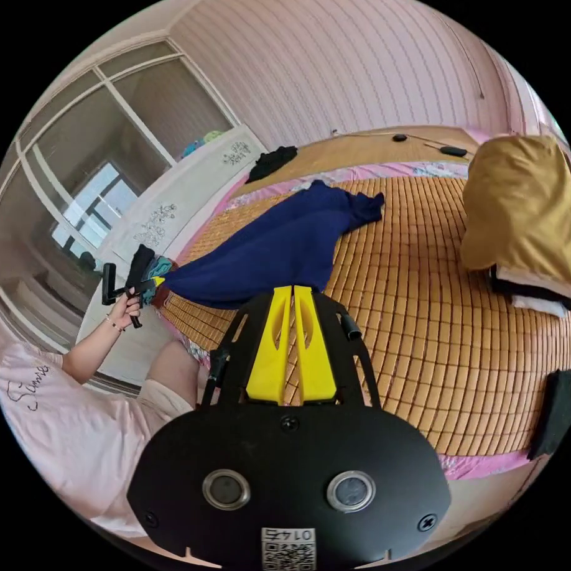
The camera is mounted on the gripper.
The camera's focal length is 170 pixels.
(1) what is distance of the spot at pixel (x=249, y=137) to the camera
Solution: That's 49.9 inches.
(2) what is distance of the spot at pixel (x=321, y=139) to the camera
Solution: That's 45.1 inches.
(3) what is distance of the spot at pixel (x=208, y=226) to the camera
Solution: That's 40.7 inches.
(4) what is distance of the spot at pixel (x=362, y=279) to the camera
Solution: That's 12.9 inches.
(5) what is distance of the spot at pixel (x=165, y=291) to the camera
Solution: That's 28.0 inches.
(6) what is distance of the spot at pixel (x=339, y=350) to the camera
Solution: That's 2.8 inches.
